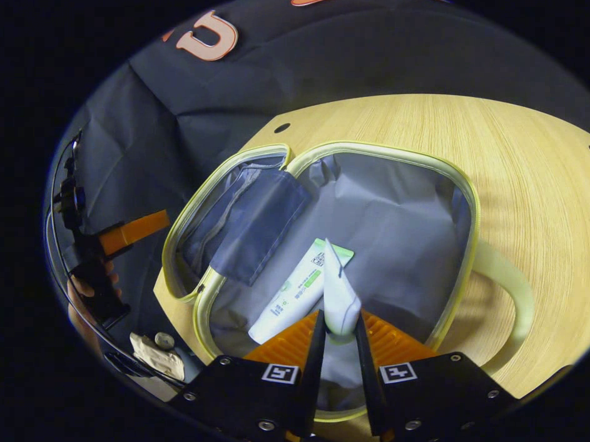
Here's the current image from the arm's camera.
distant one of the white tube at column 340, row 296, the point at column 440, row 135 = point at column 440, row 135
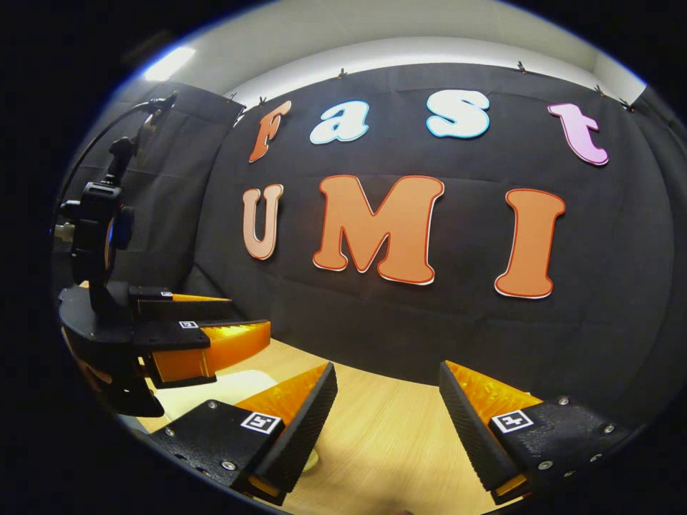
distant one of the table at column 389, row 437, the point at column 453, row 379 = table at column 389, row 437
